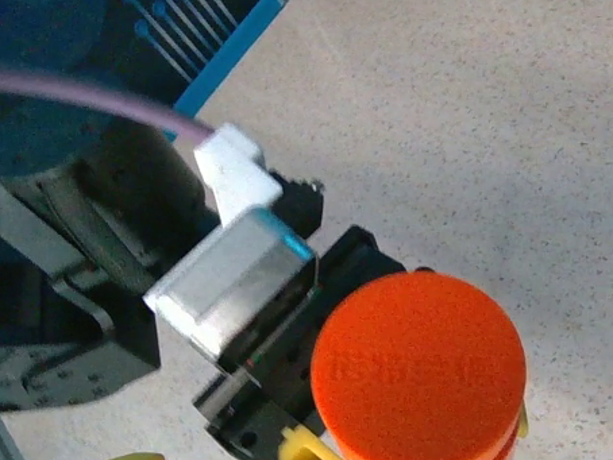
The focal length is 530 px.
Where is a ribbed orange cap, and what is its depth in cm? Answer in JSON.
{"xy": [417, 359], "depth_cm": 12.2}
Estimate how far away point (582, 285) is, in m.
0.39
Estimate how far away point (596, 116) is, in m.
0.45
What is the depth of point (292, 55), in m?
0.68
